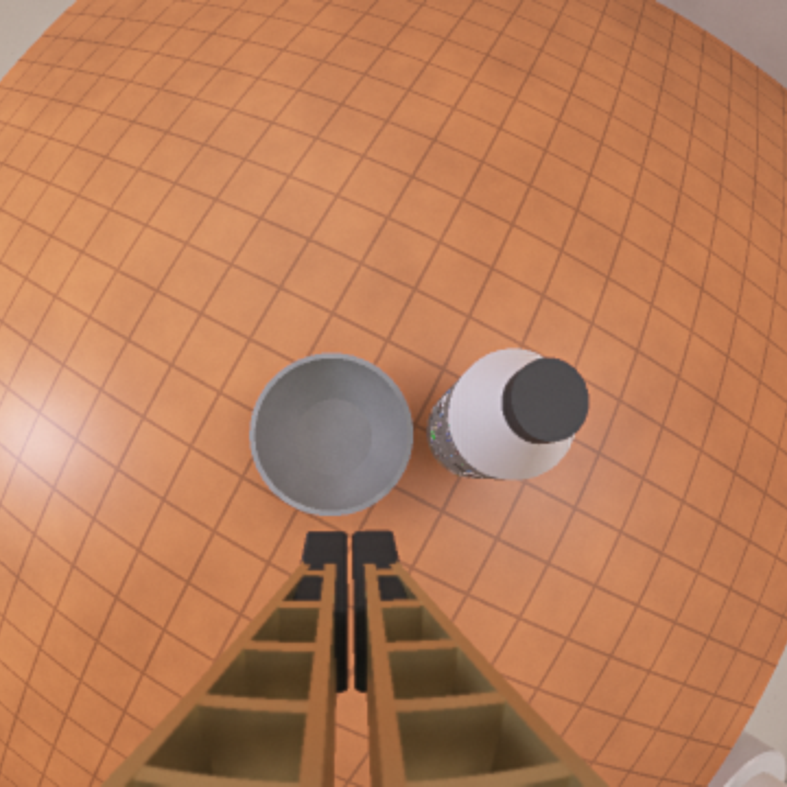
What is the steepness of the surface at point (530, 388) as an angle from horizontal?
0 deg.
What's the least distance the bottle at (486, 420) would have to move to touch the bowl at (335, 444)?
1.1 centimeters.
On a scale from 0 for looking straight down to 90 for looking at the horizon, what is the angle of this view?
10 deg.
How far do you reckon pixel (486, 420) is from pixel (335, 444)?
12.3 centimeters.
